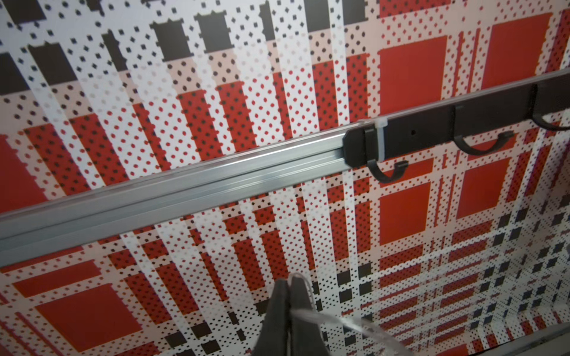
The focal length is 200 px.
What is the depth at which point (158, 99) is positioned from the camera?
155 millimetres

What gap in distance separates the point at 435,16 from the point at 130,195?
283 mm

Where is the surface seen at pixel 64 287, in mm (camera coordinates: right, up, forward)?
(-214, -100, 191)

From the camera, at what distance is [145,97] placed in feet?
0.503

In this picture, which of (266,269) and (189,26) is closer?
(189,26)

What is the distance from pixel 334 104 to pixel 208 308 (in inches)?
10.07

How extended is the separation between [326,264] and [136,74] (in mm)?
261

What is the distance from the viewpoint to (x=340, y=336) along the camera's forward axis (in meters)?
0.317

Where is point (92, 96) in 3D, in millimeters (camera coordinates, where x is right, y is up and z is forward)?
(-144, 55, 147)

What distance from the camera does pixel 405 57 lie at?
0.182m

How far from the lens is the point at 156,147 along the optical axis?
0.166m

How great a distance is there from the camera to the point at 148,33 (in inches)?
5.56

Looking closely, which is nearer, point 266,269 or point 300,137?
point 300,137

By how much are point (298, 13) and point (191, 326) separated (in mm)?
326

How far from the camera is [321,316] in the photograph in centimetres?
7.2

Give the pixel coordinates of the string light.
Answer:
(339, 321)

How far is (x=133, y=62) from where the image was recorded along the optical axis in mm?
145

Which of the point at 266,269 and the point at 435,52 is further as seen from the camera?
the point at 266,269
